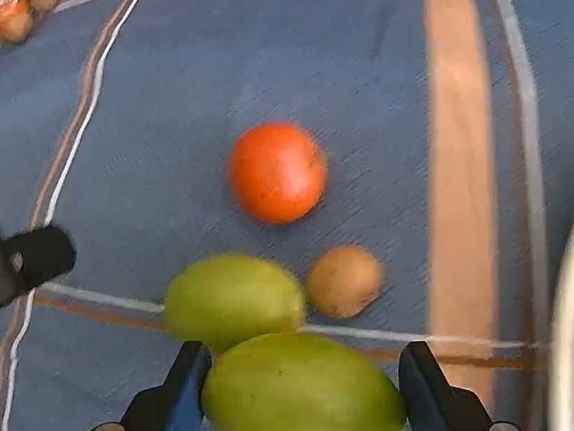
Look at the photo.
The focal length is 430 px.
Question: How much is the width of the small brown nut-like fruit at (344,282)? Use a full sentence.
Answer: A grasp on the small brown nut-like fruit at (344,282) requires a jaw opening of about 2.7 cm.

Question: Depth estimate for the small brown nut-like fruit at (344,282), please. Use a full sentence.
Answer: The small brown nut-like fruit at (344,282) lies at roughly 14.6 cm from the camera.

